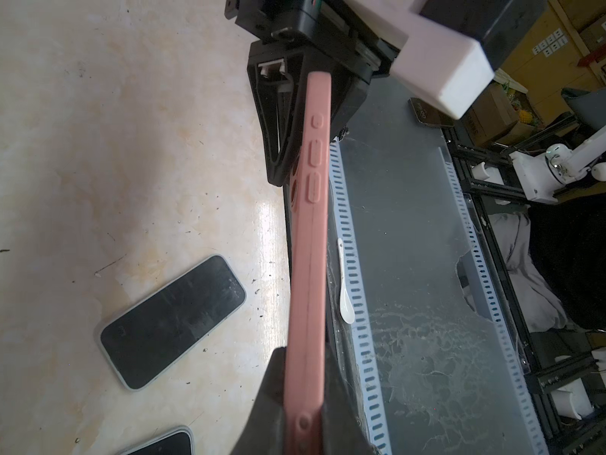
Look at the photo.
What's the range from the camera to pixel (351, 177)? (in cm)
Around 50.7 cm.
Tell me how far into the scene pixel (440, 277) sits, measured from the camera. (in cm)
Around 53.1 cm.
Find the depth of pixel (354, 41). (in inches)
Around 5.9 in.
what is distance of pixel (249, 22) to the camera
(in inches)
Around 5.7 in.
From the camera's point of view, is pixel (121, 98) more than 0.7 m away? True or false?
False.
